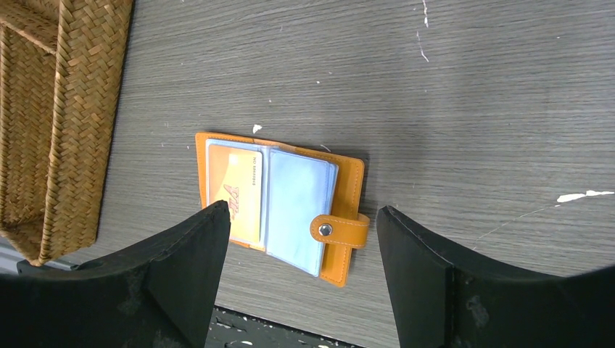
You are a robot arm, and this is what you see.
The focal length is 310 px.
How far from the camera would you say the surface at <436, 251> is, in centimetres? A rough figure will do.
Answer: 9 centimeters
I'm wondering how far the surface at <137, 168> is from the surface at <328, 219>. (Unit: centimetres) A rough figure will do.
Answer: 24 centimeters
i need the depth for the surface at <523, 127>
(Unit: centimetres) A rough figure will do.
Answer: 19 centimeters
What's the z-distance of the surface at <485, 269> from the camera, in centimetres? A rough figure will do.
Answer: 7 centimeters
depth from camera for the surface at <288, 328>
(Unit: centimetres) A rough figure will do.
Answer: 31 centimeters
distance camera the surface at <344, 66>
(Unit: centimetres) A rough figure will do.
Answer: 23 centimeters
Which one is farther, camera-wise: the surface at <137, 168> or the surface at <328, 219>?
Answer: The surface at <137, 168>
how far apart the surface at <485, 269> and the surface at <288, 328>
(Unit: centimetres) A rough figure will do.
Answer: 27 centimeters
